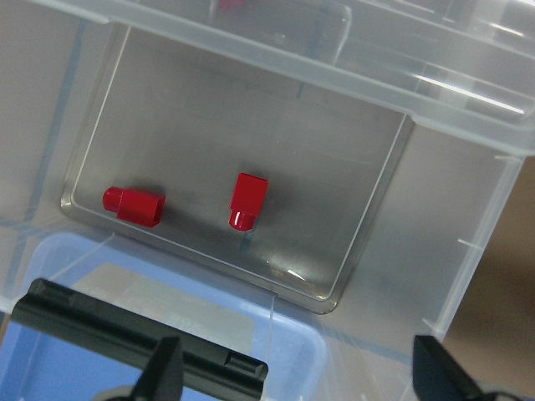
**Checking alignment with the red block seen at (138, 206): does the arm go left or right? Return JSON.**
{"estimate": "left"}

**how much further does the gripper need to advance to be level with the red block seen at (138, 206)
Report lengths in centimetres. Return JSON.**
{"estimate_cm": 23.2}

